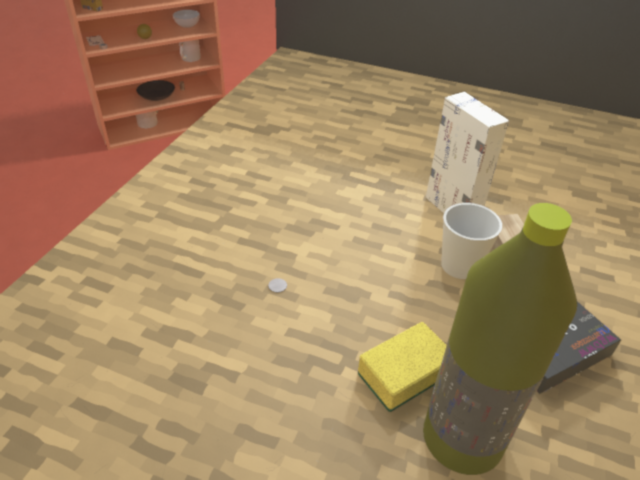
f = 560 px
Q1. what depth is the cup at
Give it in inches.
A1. 31.4 in

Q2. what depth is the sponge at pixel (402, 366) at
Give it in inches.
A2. 24.9 in

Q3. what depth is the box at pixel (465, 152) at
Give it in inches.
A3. 31.7 in

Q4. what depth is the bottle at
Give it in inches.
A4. 17.3 in

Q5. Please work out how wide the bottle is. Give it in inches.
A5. 3.3 in

